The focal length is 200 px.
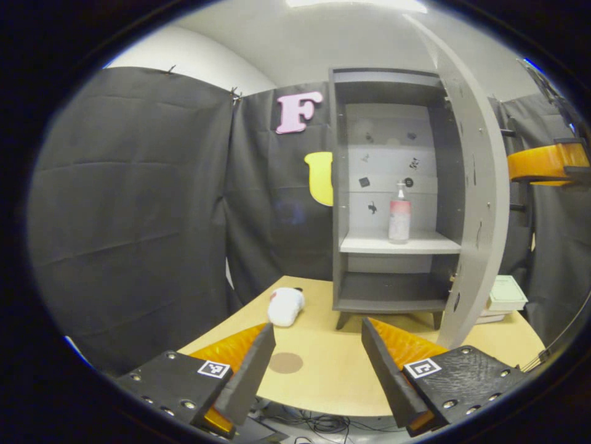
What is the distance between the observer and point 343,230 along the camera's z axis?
0.586m

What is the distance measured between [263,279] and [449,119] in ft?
4.271

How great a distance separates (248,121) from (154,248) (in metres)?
1.032

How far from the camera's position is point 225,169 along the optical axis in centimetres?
115.5

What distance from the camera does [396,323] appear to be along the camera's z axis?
1.845 ft

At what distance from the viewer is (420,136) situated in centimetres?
62.9

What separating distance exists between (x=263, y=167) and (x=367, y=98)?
2.350ft

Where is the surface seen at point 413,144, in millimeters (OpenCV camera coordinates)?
(479, -372, 650)

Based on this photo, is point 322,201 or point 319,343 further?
point 322,201

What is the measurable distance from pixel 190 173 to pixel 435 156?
1.210 m

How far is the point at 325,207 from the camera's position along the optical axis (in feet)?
3.302

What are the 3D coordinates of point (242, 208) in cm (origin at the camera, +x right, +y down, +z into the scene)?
(-32.2, -9.4, 115.2)

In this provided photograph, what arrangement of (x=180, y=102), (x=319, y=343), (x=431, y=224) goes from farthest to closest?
(x=180, y=102)
(x=431, y=224)
(x=319, y=343)

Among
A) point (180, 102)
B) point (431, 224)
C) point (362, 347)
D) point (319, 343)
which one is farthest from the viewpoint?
point (180, 102)

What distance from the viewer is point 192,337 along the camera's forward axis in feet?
2.773

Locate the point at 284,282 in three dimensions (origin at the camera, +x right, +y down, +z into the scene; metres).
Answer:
(-0.066, 0.381, 1.044)

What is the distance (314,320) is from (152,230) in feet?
2.854

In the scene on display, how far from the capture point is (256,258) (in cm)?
117.0

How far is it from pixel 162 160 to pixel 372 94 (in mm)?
1031

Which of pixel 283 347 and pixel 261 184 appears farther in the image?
pixel 261 184

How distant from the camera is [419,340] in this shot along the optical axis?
0.087 metres

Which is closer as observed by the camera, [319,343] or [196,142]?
[319,343]

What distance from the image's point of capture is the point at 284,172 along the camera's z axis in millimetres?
1066
